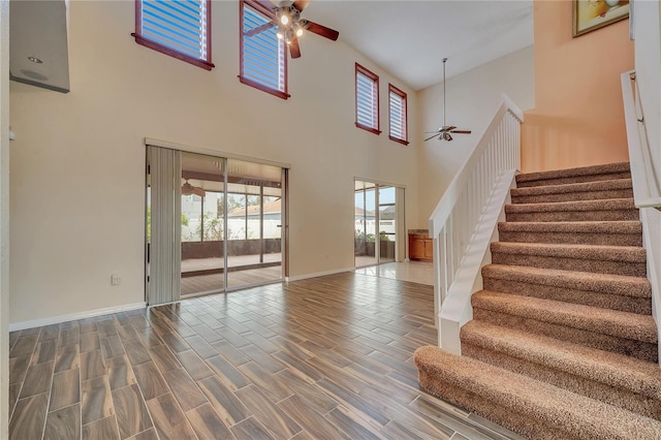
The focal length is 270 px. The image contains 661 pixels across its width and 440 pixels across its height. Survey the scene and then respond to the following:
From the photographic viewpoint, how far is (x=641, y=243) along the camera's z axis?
199 centimetres

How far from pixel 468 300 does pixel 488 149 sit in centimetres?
180

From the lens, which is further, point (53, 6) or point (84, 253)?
point (84, 253)

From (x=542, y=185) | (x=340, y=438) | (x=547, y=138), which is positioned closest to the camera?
(x=340, y=438)

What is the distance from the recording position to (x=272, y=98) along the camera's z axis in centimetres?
503

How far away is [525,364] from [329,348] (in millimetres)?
1478

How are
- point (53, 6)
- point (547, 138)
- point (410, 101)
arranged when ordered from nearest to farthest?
point (53, 6)
point (547, 138)
point (410, 101)

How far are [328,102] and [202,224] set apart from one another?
375 cm

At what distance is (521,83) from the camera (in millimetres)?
6715

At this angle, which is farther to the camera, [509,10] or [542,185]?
[509,10]

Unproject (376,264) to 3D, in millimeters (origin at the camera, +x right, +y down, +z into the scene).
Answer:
(1217, 1189, 7121)

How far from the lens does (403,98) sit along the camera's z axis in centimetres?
827

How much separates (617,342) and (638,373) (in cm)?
26

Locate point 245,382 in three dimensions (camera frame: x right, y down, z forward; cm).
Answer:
(-62, 118, 196)

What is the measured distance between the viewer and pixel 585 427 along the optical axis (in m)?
1.24

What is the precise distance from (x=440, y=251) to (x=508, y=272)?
61cm

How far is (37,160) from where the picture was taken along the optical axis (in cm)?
304

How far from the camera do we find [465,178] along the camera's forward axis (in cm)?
236

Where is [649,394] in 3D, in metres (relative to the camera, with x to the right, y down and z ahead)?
(1.53, 0.84, 1.29)

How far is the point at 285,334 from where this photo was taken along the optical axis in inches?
109

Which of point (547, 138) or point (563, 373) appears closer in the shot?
point (563, 373)

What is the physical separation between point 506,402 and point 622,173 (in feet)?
9.42

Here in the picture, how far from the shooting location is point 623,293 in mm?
1696
